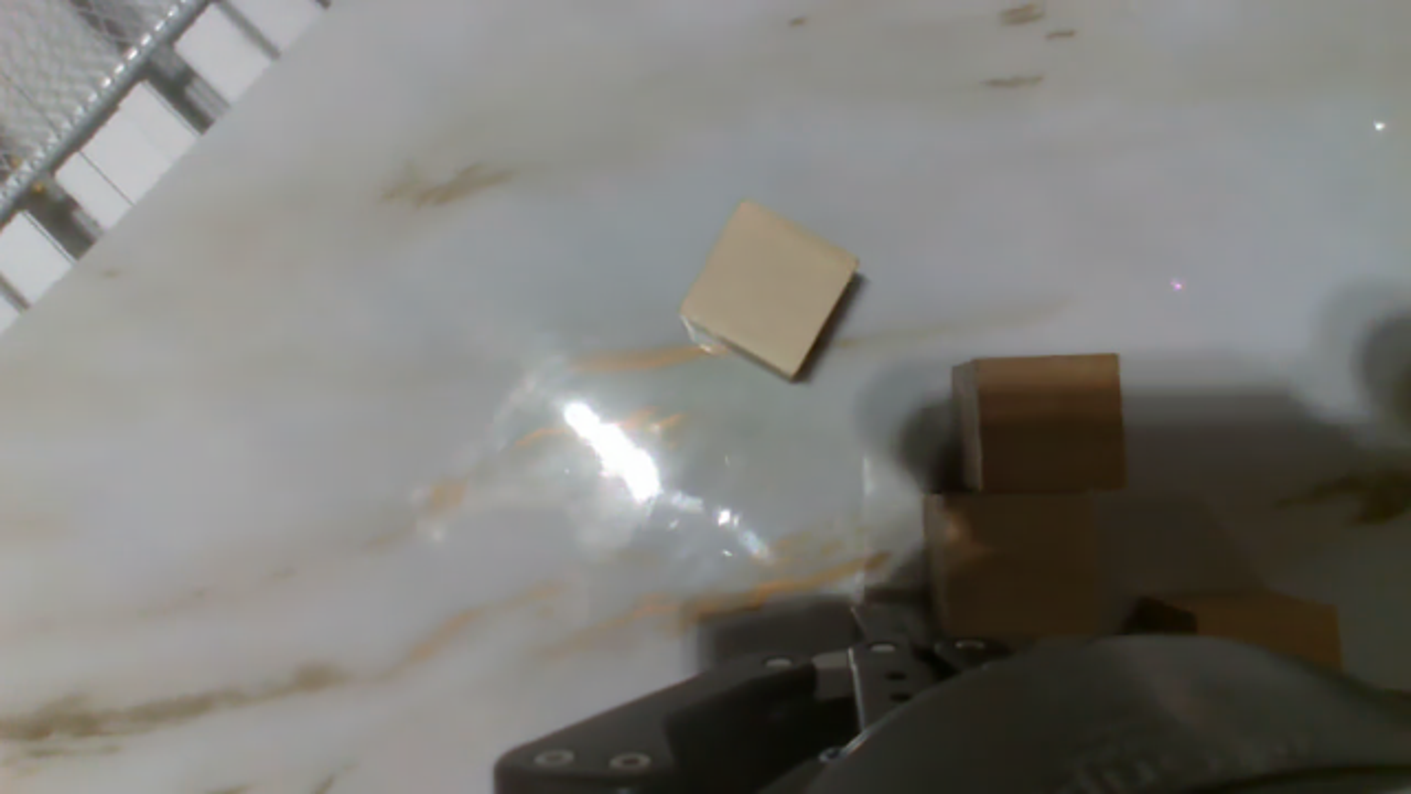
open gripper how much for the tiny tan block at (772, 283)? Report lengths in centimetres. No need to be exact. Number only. 3
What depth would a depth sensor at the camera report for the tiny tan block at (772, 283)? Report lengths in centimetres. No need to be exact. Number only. 22
